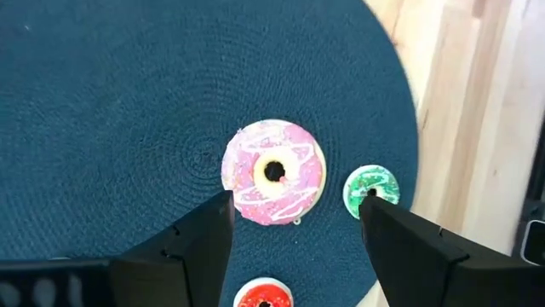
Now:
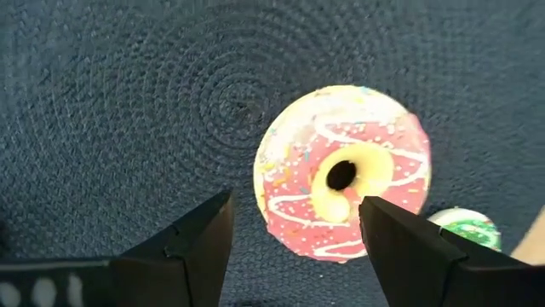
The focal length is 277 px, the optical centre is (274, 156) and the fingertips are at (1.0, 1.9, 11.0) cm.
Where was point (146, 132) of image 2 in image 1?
[159, 187]
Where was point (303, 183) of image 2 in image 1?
[248, 180]
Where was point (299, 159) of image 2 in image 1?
[240, 169]
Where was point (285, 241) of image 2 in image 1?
[253, 218]
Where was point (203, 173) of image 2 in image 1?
[198, 200]
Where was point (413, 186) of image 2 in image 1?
[311, 161]
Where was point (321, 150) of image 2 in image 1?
[250, 160]
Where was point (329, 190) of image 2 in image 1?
[268, 181]
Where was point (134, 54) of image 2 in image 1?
[141, 147]
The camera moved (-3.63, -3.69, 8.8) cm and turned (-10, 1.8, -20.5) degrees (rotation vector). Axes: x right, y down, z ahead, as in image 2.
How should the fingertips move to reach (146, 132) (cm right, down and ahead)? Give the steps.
Match in image 1: (159, 187)
Lens distortion: small
With the camera's turn undone = (159, 187) rotated by (10, -1.8, 20.5) degrees = (153, 95)
Disparity in y = 95 − 132 = -37 px
Pixels from centre = 95 − 156 = -61 px
Depth = (focal length × move down − pixels from centre × move ahead) / disparity = (277 × (-3.69) − (-61) × 8.8) / (-37) = (-1022.13 − (-536.8)) / (-37) = -485.33 / (-37) = 13.1 cm
Right of the camera = (x − centre x) × depth / focal length = (146 − 274) × 13.1 / 277 = -6.1 cm
Down from the camera = (y − centre y) × depth / focal length = (132 − 156) × 13.1 / 277 = -1.1 cm
Offset = (right, down, depth) − fingertips = (-6.1, -1.1, 13.1) − (1.0, 1.9, 11.0) = (-7.1, -3.0, 2.1) cm
Between the fingers? no
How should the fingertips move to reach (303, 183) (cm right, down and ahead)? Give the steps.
Match in image 1: (248, 180)
Lens distortion: small
With the camera's turn undone = (248, 180) rotated by (10, -1.8, 20.5) degrees = (241, 120)
Disparity in y = 120 − 183 = -63 px
Pixels from centre = 120 − 156 = -36 px
Depth = (focal length × move down − pixels from centre × move ahead) / disparity = (277 × (-3.69) − (-36) × 8.8) / (-63) = (-1022.13 − (-316.8)) / (-63) = -705.33 / (-63) = 11.2 cm
Right of the camera = (x − centre x) × depth / focal length = (303 − 274) × 11.2 / 277 = 1.2 cm
Down from the camera = (y − centre y) × depth / focal length = (183 − 156) × 11.2 / 277 = 1.1 cm
Offset = (right, down, depth) − fingertips = (1.2, 1.1, 11.2) − (1.0, 1.9, 11.0) = (0.2, -0.8, 0.2) cm
Between the fingers? maybe
